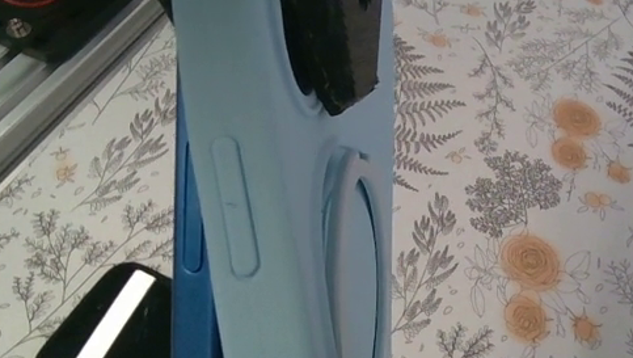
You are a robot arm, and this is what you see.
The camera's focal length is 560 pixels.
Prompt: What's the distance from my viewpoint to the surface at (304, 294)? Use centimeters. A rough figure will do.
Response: 7

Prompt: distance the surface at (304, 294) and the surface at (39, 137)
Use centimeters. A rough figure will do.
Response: 36

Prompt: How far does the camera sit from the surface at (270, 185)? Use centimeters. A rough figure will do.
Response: 7

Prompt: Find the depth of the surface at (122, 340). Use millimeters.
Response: 302

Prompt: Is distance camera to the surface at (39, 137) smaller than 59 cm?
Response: Yep.

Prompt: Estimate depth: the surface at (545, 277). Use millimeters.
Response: 344

